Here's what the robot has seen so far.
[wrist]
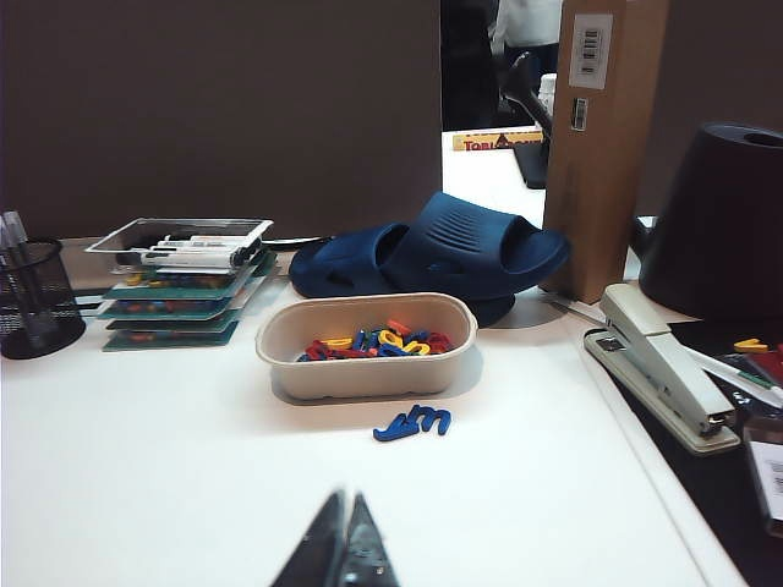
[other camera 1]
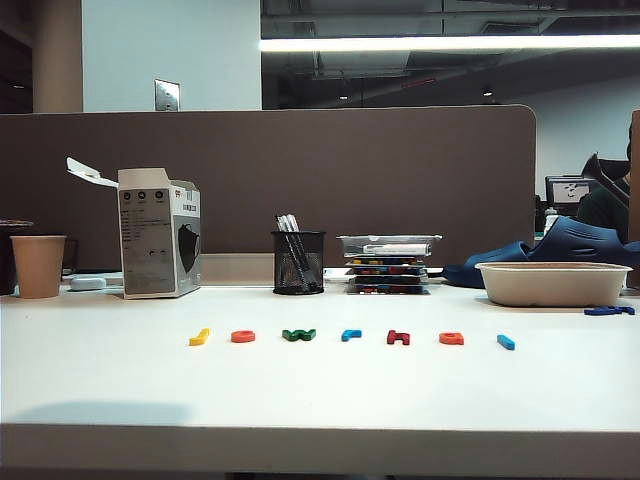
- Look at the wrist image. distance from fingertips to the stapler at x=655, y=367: 402 mm.
